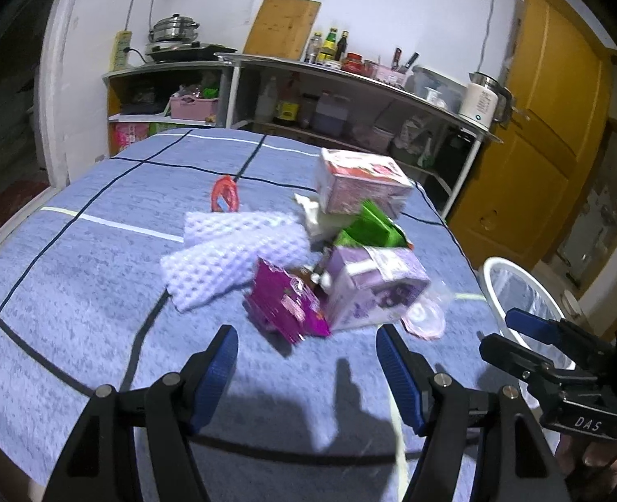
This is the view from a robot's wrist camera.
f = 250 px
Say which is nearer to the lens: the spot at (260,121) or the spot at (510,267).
the spot at (510,267)
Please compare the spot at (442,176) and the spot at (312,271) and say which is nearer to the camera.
the spot at (312,271)
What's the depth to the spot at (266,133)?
48.3 inches
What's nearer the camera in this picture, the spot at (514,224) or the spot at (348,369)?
the spot at (348,369)
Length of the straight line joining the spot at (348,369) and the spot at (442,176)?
49.5 inches
